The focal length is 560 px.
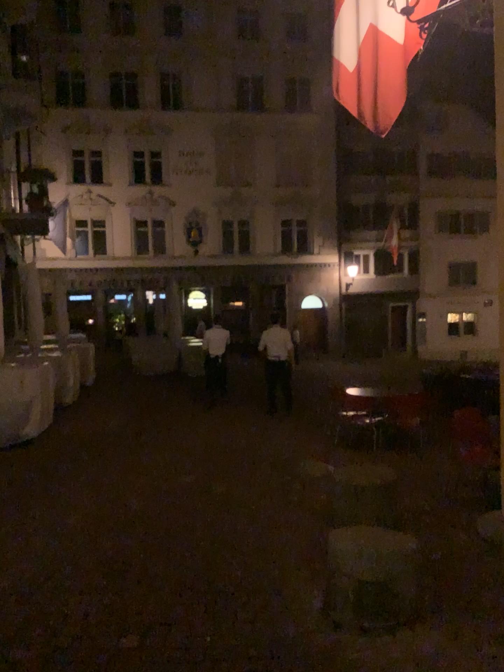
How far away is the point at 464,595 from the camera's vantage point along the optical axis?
3152 mm

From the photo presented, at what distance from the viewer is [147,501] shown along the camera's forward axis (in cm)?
464

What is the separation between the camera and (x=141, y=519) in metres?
4.29

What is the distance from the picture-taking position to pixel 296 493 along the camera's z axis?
4.84 metres

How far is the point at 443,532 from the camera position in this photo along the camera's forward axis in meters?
4.05

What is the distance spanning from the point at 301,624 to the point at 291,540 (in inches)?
42.3

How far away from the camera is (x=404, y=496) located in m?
4.54

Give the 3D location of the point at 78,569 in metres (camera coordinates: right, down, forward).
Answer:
(-1.08, 1.51, 3.51)

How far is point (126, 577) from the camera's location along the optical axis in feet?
11.2

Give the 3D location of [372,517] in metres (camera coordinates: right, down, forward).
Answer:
(0.88, 1.36, 4.05)

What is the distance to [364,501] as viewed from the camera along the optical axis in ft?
13.8

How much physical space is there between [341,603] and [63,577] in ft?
5.54

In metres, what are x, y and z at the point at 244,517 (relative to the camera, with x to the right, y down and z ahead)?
(-0.05, 1.48, 4.40)

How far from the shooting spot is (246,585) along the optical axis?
337 centimetres
